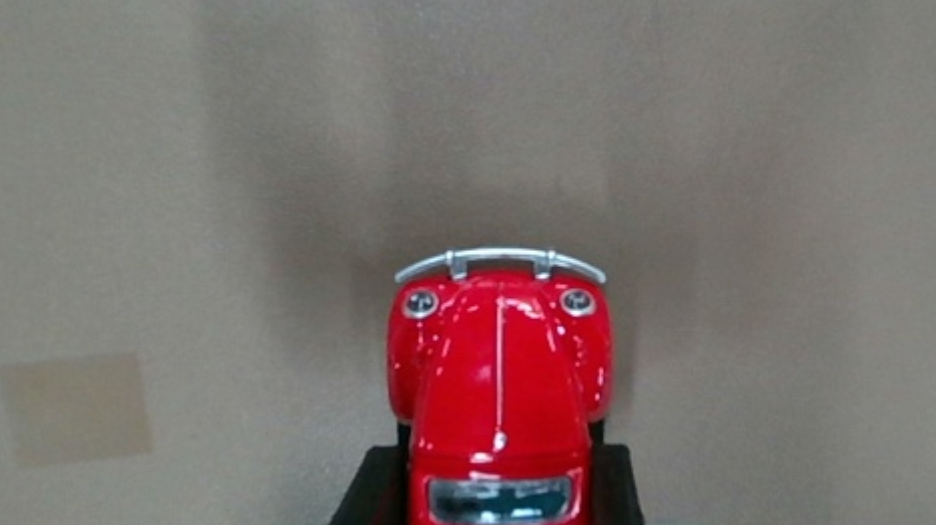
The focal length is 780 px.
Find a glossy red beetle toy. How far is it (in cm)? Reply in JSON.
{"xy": [498, 345], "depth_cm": 13.8}
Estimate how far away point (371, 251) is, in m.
0.167
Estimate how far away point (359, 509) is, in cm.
13.5
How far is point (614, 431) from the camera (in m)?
0.178
